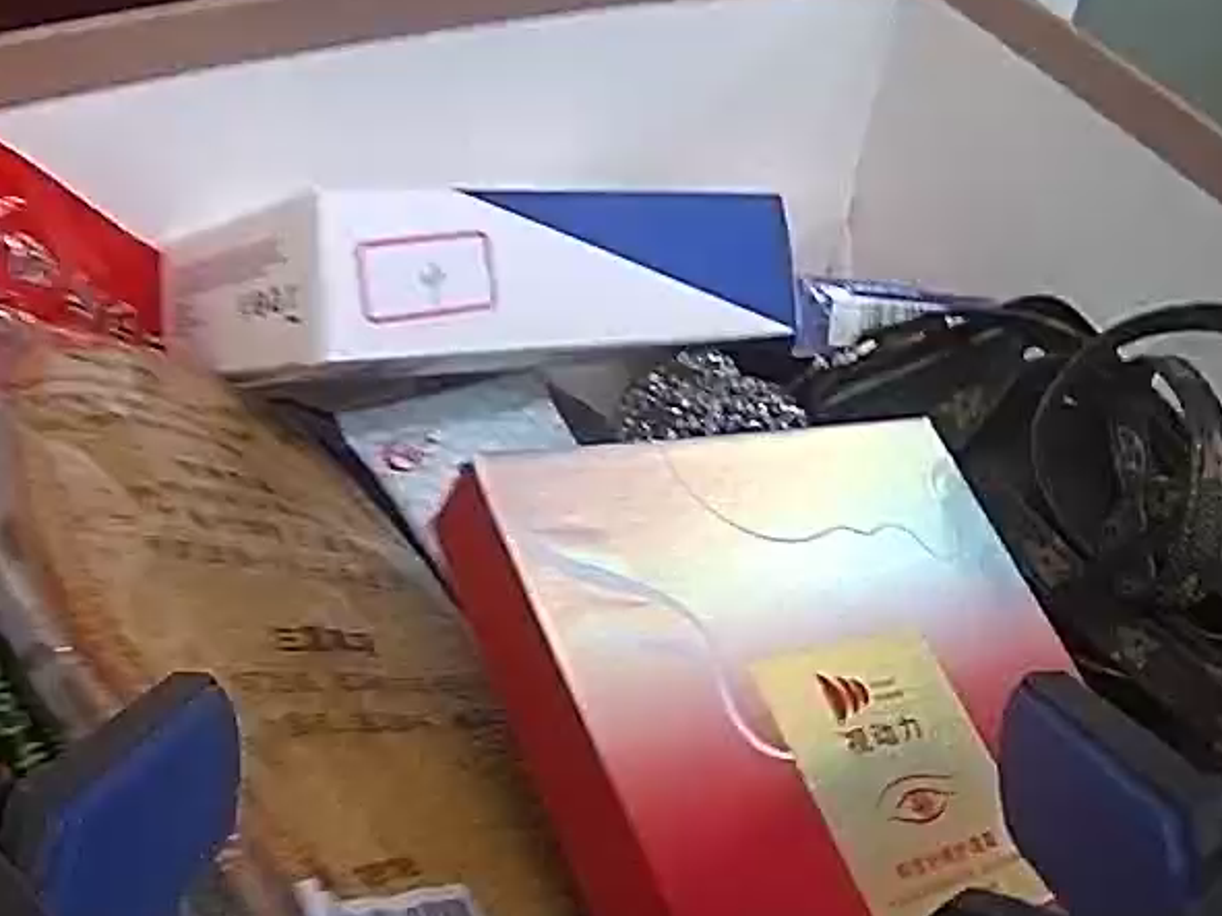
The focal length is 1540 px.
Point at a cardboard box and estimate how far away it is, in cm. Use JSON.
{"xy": [323, 280], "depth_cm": 26.6}
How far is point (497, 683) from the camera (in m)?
0.222
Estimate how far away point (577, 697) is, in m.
0.208
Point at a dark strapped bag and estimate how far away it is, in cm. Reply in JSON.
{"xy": [1150, 542], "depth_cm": 27.4}
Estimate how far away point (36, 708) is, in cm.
25.8
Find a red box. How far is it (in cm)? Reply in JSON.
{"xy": [759, 654], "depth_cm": 22.8}
